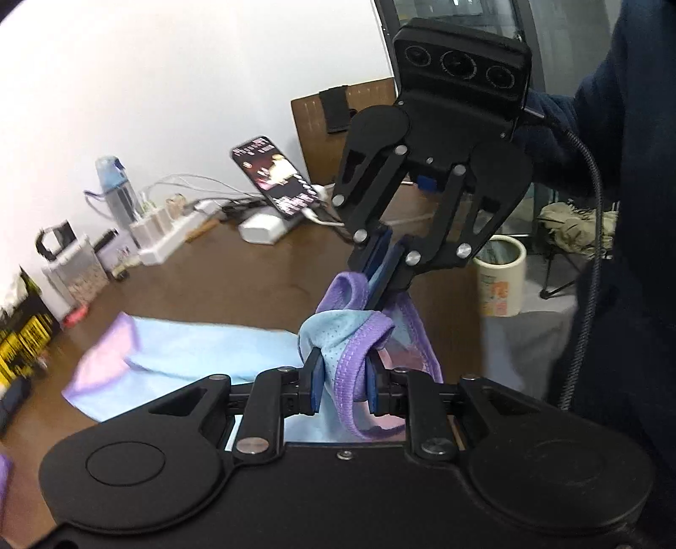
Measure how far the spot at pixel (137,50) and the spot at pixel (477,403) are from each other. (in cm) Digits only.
106.8
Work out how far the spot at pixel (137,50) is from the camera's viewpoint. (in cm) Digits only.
57.8
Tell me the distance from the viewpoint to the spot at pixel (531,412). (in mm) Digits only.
67
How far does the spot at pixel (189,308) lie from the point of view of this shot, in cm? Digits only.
35.7
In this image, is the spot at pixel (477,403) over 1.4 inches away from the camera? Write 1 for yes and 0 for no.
1
